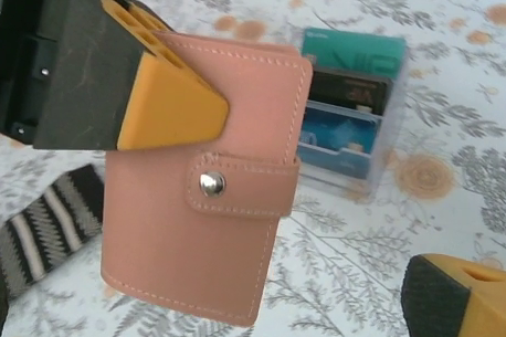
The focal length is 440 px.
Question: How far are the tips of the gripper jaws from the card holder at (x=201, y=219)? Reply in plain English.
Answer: Distance from the fingertips to the card holder at (x=201, y=219): 7.6 cm.

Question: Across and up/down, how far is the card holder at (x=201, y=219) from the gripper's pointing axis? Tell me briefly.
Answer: Go 0.1 cm to the left and 3.8 cm down.

